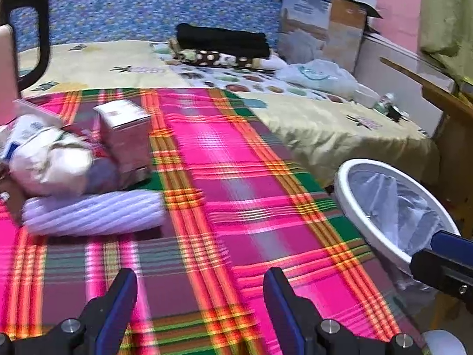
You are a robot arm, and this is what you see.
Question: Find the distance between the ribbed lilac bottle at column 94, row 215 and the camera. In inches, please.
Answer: approx. 7.6 in

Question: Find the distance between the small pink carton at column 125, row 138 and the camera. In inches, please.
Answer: approx. 8.6 in

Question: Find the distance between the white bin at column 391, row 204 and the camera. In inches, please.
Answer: approx. 15.6 in

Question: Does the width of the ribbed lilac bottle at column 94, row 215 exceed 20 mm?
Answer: yes

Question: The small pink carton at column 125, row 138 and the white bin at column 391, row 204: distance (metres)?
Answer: approx. 0.449 m

